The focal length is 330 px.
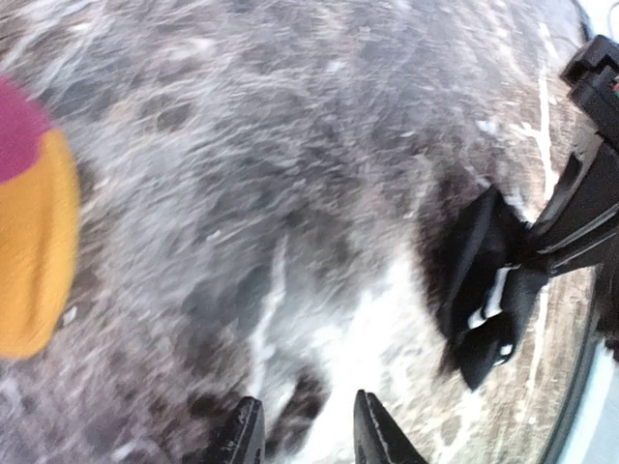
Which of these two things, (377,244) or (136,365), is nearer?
(136,365)

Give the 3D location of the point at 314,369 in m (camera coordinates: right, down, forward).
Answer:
(0.004, 0.046, 0.105)

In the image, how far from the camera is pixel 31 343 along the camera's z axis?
67mm

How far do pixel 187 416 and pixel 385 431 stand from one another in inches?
2.34

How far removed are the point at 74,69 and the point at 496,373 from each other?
8.81 inches

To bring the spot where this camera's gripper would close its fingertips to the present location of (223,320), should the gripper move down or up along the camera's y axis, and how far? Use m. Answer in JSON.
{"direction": "up", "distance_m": 0.028}

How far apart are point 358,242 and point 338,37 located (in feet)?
0.28

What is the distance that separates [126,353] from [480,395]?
15.5 centimetres

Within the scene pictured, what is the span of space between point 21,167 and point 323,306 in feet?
0.34

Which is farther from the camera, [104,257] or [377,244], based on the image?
[377,244]

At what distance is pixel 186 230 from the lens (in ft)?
0.31

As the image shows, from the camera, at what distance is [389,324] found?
11.7cm

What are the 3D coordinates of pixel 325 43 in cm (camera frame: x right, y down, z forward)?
(1.0, -7.6, 11.9)

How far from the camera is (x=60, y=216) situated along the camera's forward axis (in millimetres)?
70

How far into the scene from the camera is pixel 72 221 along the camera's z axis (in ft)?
0.23

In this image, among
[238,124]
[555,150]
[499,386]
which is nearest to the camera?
[238,124]

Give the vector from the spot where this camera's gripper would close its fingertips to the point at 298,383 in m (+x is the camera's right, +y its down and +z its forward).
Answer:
(-0.003, -0.005, 0.010)

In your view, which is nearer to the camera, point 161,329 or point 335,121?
point 161,329

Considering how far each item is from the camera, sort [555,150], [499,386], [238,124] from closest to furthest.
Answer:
1. [238,124]
2. [499,386]
3. [555,150]

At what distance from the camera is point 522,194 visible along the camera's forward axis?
15.9 centimetres

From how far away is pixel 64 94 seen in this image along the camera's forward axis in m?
0.08

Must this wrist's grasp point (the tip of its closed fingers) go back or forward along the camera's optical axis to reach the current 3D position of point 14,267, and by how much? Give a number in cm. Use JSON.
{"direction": "back", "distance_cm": 2.8}

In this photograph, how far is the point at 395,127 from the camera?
0.13 meters

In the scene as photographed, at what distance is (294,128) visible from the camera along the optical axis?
0.11 meters

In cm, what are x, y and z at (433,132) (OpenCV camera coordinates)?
(5.9, -4.5, 13.5)

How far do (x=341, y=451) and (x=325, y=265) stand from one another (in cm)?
7.2

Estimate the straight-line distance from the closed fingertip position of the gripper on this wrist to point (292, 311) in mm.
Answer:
32
